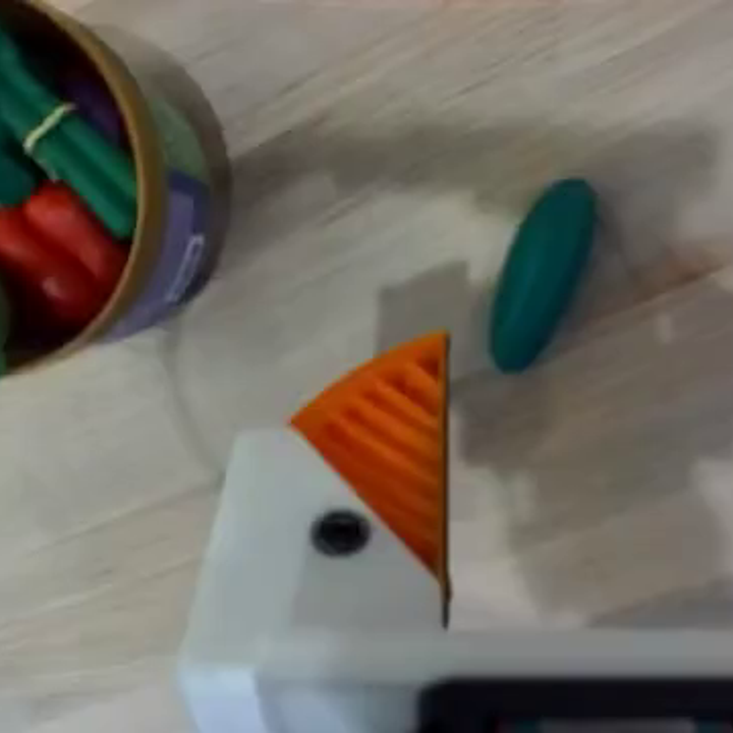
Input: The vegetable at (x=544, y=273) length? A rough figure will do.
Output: 88 millimeters
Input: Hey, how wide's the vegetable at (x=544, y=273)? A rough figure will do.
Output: 34 millimeters
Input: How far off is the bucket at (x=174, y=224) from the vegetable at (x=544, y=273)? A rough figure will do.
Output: 155 millimeters
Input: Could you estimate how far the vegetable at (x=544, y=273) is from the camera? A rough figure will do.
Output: 317 millimeters
